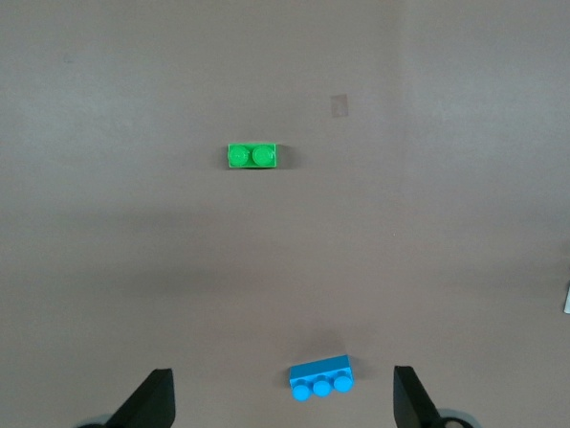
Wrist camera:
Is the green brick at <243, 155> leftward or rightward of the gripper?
left
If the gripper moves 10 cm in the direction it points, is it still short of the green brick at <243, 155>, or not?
yes
